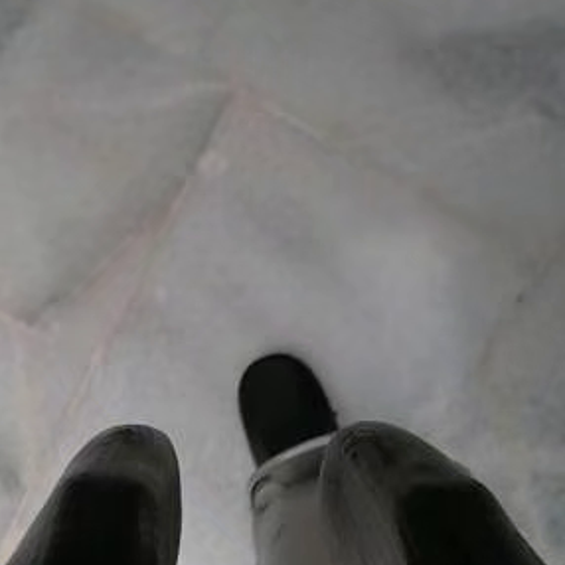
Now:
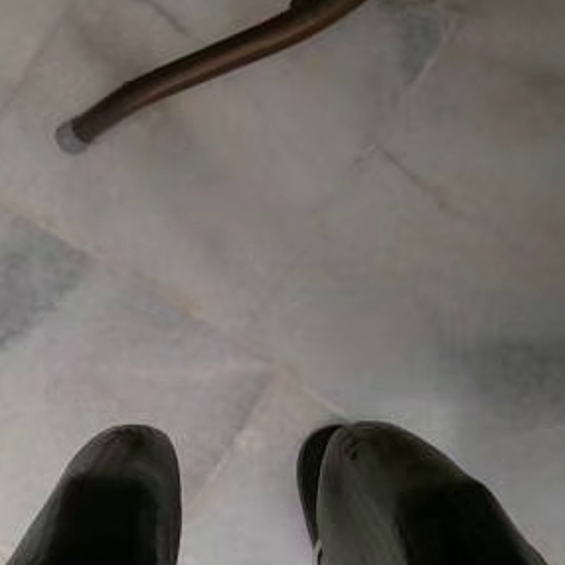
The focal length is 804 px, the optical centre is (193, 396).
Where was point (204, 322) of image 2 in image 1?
[158, 47]
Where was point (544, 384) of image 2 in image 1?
[510, 75]
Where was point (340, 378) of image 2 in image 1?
[301, 90]
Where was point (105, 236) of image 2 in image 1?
out of view
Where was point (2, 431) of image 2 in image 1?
out of view
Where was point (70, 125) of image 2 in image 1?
out of view
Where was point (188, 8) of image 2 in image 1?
out of view
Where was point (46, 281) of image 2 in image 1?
out of view
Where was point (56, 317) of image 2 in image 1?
[7, 57]
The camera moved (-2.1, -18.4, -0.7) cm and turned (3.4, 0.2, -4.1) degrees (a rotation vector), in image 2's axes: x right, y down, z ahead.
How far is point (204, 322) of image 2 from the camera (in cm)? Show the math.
Match in image 1: (158, 47)
Lens distortion: small
With the camera's turn undone = (158, 47) rotated by (-3.4, -0.2, 4.1) degrees = (179, 101)
Parallax in y = 101 - 322 = -221 px
Pixels from centre = 101 - 396 = -295 px
Depth = (focal length * move down - pixels from centre * move ahead) / parallax = (804 * (-18.4) - (-295) * (-0.7)) / (-221) = (-14793.6 - 206.5) / (-221) = -15000.1 / (-221) = 67.9 cm
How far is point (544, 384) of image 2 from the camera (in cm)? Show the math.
Match in image 1: (510, 75)
Lens distortion: small
With the camera's turn undone = (510, 75) rotated by (-3.4, -0.2, 4.1) degrees = (520, 152)
Parallax in y = 152 - 384 = -232 px
Pixels from centre = 152 - 396 = -244 px
Depth = (focal length * move down - pixels from centre * move ahead) / parallax = (804 * (-18.4) - (-244) * (-0.7)) / (-232) = (-14793.6 - 170.8) / (-232) = -14964.4 / (-232) = 64.5 cm
